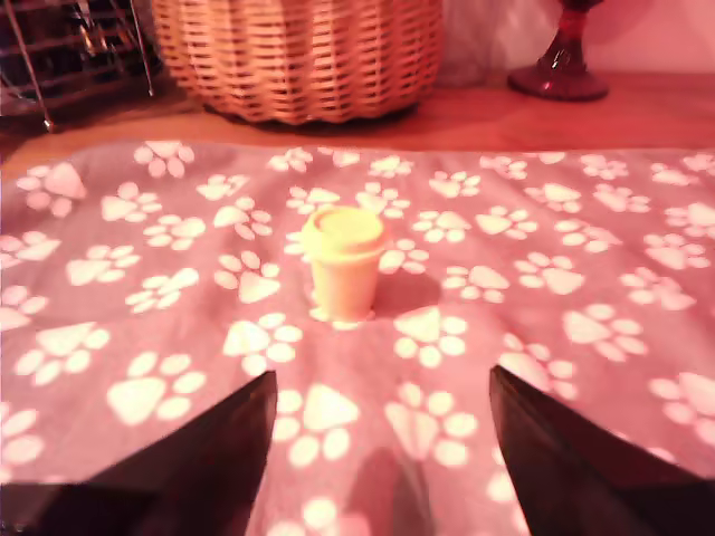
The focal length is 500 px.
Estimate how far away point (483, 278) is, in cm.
24.3
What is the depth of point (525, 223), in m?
0.28
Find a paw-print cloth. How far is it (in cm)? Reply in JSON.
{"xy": [626, 223], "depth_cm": 28.6}
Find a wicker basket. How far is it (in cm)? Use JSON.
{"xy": [295, 56], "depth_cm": 33.2}
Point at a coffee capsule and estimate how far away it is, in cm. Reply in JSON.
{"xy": [342, 262], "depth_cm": 19.2}
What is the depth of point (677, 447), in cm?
17.2
